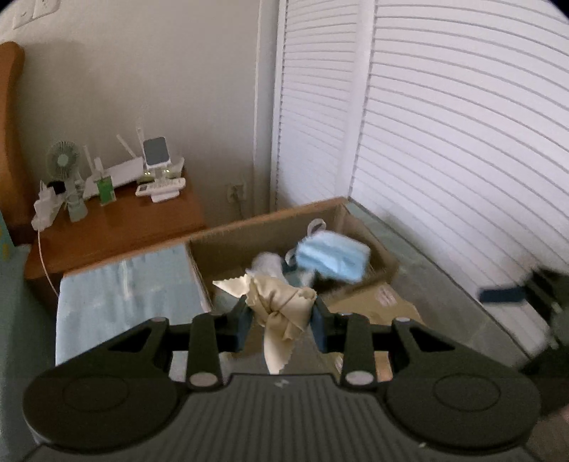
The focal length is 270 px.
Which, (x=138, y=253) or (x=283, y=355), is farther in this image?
(x=138, y=253)

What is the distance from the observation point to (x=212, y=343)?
0.076 m

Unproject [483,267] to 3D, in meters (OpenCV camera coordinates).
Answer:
(0.307, 0.044, 0.318)

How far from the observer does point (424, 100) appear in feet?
1.105

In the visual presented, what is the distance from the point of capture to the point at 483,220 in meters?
0.306

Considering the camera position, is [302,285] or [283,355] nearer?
[283,355]

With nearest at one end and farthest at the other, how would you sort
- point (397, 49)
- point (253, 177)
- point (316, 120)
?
point (397, 49)
point (316, 120)
point (253, 177)

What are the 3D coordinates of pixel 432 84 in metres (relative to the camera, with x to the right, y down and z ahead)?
(0.233, -0.239, 0.311)

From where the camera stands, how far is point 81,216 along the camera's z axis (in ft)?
1.768

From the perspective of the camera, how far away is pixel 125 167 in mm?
676

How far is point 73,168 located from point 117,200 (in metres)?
0.158

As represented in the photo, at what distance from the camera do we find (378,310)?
0.246 metres

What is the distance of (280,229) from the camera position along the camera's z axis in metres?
0.356

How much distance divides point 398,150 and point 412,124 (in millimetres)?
59

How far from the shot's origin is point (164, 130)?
750 millimetres

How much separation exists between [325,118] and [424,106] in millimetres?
322

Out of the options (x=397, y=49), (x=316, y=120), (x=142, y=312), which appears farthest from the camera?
(x=316, y=120)

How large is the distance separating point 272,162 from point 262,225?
2.228 feet

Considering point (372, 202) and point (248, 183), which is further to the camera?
point (248, 183)

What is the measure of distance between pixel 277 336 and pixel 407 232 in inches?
15.93

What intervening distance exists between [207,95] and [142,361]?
87.7cm

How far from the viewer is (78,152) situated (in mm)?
484

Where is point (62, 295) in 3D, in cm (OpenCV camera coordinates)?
(-33.2, 8.6, 29.3)
